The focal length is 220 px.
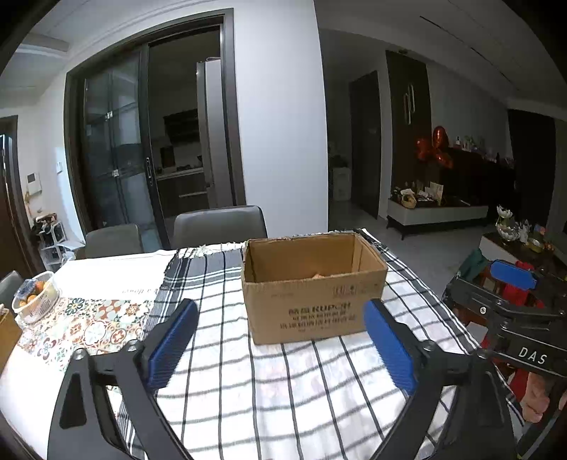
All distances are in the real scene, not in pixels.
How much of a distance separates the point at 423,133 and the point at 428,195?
810mm

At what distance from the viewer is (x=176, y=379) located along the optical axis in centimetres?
29.8

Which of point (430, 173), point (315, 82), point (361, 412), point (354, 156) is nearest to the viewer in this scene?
point (361, 412)

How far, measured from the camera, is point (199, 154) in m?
3.296

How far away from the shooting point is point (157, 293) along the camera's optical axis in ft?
1.735

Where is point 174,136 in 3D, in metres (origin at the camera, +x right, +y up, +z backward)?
(-1.798, 1.763, -3.078)

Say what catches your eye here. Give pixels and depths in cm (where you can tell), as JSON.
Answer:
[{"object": "patterned mat", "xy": [85, 326]}, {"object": "checked cloth", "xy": [269, 382], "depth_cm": 30.5}, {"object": "clear tub", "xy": [39, 299]}, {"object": "cardboard box", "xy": [314, 287], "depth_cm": 31.8}, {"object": "table", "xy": [117, 269], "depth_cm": 65.0}]

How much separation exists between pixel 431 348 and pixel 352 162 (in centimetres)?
373.2

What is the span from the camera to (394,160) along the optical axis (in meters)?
2.243

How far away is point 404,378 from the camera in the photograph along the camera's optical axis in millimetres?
61

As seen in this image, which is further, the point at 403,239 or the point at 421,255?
the point at 403,239

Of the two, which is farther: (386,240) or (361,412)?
(386,240)

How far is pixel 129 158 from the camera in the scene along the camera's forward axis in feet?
4.354

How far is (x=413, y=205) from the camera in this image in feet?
6.753

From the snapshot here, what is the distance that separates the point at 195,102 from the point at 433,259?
3.971 m

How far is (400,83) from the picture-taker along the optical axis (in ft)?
5.921

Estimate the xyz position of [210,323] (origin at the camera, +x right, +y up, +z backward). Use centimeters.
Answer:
(-15.4, -18.1, -43.3)

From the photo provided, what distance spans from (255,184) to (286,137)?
0.393m
